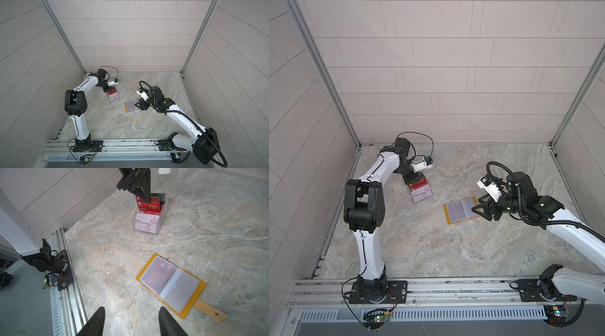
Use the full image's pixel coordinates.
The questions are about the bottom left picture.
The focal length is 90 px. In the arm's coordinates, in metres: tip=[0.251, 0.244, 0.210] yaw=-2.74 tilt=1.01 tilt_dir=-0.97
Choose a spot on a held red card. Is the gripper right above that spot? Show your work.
Held red card: pixel (151, 205)
Spot straight below the gripper: (151, 314)
Offset right in the image ≈ 0.047 m
Offset up in the image ≈ 0.317 m
Image right, in the arm's axes = (cos(yaw), sin(yaw)) = (cos(-2.74), sin(-2.74)) = (-0.920, -0.391)
Image up, in the arm's axes = (-sin(yaw), cos(yaw)) = (0.391, -0.920)
Move = offset right × image right + offset up × image up = 0.047 × (-0.920, -0.391) + 0.317 × (0.391, -0.920) = (0.081, -0.310) m
Goal = tip + move = (0.251, 0.244) + (0.081, -0.310) = (0.332, -0.066) m
Distance to move = √(0.081² + (-0.310)²) = 0.320 m
Lined up (within 0.02 m)? 0.320 ≥ 0.02, so no
